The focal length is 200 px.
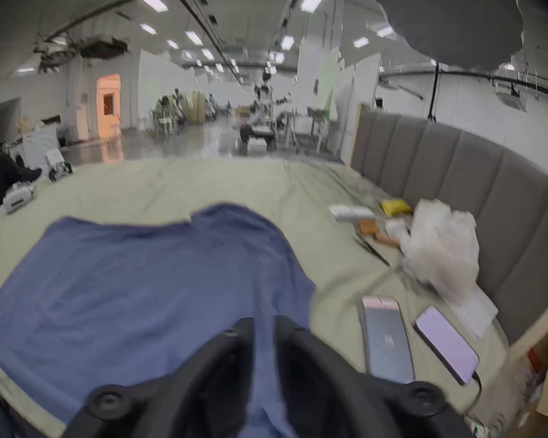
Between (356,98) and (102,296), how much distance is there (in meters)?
3.418

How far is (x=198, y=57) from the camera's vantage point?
5.072m

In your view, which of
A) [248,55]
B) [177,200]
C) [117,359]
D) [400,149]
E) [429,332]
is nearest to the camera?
[117,359]

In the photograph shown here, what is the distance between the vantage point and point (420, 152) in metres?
0.570

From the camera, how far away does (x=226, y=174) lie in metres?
0.772

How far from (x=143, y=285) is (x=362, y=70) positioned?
341.2 centimetres

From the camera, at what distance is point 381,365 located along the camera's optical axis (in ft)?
0.681

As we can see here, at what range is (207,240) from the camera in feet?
1.326

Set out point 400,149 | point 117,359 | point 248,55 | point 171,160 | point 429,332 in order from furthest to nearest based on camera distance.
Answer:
point 248,55, point 171,160, point 400,149, point 429,332, point 117,359

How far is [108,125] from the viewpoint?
488.1cm

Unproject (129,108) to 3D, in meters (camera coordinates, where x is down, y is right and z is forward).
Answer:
(-3.688, -4.628, 4.916)

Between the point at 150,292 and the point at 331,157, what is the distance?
3642 mm

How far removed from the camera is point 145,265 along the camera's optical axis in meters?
0.321

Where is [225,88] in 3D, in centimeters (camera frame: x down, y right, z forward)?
(-425.6, -151.2, 562.8)

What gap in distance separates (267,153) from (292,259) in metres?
3.185

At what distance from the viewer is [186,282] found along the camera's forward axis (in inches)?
12.03

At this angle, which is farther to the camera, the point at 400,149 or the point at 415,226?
the point at 400,149

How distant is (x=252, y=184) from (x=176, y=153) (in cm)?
311.7

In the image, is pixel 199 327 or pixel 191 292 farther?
pixel 191 292

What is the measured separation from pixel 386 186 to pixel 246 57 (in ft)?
23.477

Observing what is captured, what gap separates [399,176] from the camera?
69.0cm

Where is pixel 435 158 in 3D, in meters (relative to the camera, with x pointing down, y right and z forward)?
(-0.202, 0.520, 0.506)

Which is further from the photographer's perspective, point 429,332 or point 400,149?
point 400,149
